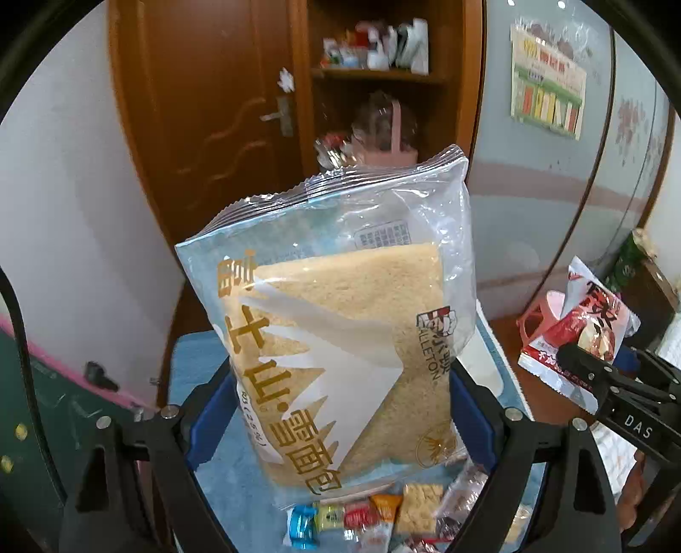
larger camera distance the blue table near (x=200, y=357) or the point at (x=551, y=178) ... point at (x=551, y=178)
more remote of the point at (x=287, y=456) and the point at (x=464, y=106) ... point at (x=464, y=106)
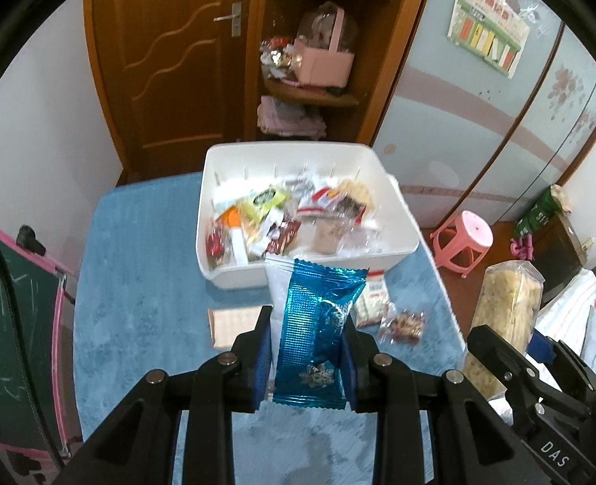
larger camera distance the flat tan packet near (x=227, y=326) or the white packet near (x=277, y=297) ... flat tan packet
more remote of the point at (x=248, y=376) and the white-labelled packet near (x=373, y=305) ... white-labelled packet near (x=373, y=305)
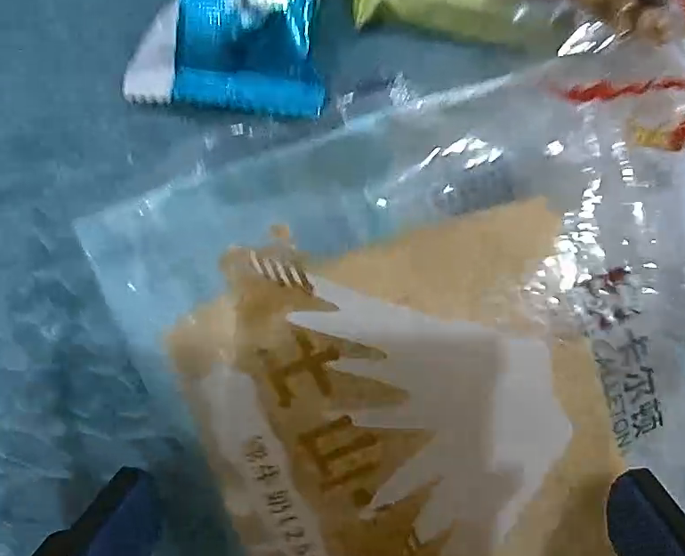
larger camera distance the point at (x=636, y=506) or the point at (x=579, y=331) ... point at (x=579, y=331)
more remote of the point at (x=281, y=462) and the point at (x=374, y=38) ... point at (x=374, y=38)
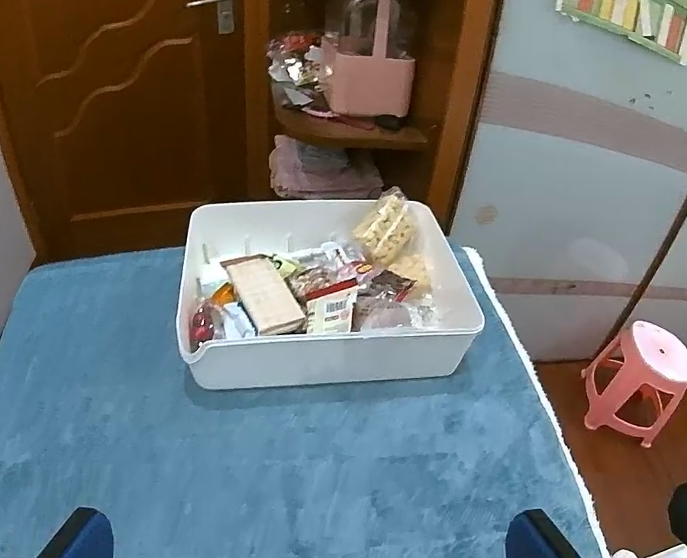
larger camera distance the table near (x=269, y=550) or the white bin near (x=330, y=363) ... white bin
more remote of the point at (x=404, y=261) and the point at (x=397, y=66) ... point at (x=397, y=66)
